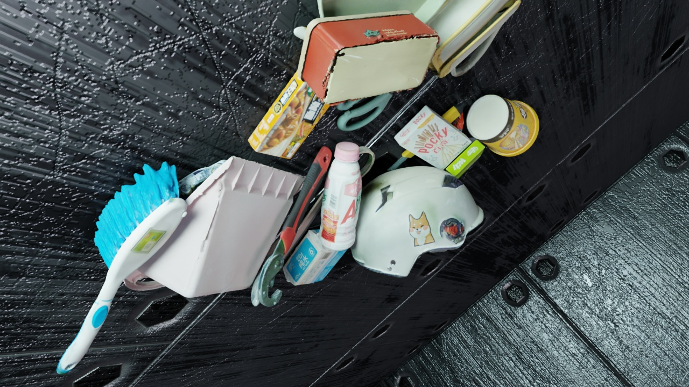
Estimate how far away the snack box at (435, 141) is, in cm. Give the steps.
Edge pixels: (395, 139), (470, 139)
Actual span ≈ 14.5 cm
Apparent span = 470 − 395 = 75 px
Focal length ≈ 490 px
Distance = focal length × actual span ÷ apparent span = 490 × 14.5 ÷ 75 = 94.7 cm
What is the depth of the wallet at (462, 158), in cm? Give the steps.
Edge pixels: (450, 174), (481, 143)
Actual span ≈ 10.0 cm
Apparent span = √((481 − 450)² + (174 − 143)²) = 44 px
Distance = focal length × actual span ÷ apparent span = 490 × 10.0 ÷ 44 = 111.4 cm
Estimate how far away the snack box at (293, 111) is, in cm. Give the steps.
Edge pixels: (306, 84), (256, 152)
Actual span ≈ 11.9 cm
Apparent span = √((306 − 256)² + (152 − 84)²) = 84 px
Distance = focal length × actual span ÷ apparent span = 490 × 11.9 ÷ 84 = 69.4 cm
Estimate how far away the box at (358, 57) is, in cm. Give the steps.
Edge pixels: (298, 62), (435, 49)
Actual span ≈ 17.2 cm
Apparent span = √((435 − 298)² + (62 − 49)²) = 138 px
Distance = focal length × actual span ÷ apparent span = 490 × 17.2 ÷ 138 = 61.1 cm
